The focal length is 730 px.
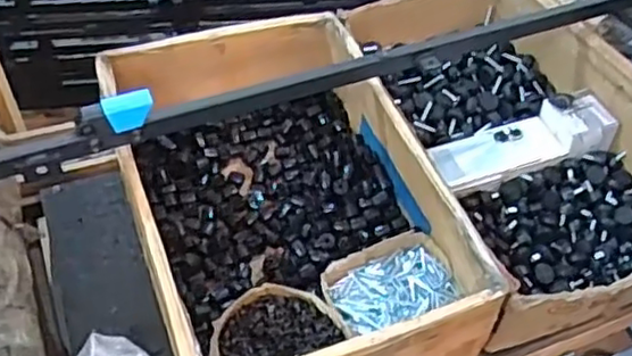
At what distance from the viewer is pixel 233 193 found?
1.051 metres

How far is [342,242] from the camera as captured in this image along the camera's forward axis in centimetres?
97.9

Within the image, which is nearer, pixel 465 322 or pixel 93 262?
pixel 465 322

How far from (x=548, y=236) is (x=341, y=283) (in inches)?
12.20

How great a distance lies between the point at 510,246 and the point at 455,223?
0.165 metres

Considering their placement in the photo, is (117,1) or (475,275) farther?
(117,1)

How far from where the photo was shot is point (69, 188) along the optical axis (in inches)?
42.61

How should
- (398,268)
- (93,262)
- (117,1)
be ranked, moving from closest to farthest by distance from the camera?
(398,268) → (93,262) → (117,1)

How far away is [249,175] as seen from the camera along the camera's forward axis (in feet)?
3.518

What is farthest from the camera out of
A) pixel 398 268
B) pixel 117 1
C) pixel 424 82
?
pixel 117 1

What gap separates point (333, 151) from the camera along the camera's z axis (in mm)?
1077

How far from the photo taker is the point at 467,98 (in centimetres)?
116.5

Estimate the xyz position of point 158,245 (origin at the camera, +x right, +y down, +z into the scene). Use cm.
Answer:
(-16.6, 7.1, 78.7)

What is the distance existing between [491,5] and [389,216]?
48.2 centimetres

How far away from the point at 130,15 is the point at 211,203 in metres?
0.969

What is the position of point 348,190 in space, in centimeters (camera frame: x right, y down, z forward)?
(4.7, 1.8, 102.8)

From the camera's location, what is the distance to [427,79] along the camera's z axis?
3.937ft

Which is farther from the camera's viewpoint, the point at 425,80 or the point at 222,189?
the point at 425,80

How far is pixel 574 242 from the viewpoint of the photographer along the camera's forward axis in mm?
992

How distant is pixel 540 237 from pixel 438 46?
40.7 cm

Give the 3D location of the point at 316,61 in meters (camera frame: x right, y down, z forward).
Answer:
(0.002, -0.173, 1.087)

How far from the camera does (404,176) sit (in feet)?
3.189

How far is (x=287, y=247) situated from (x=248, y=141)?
207 mm
